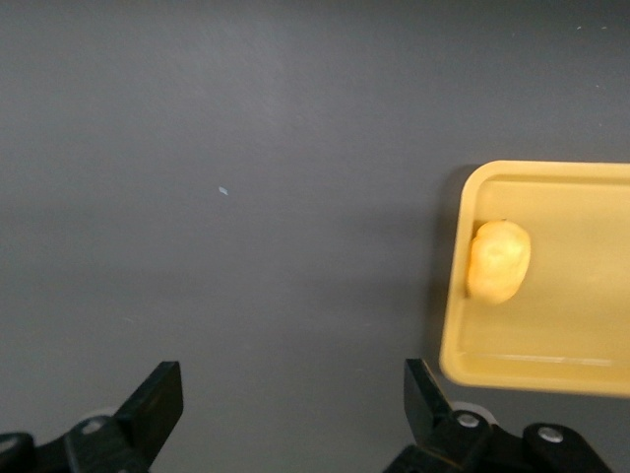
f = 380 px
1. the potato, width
around 0.060 m
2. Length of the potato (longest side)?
around 0.087 m
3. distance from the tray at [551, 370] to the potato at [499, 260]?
around 0.178 m
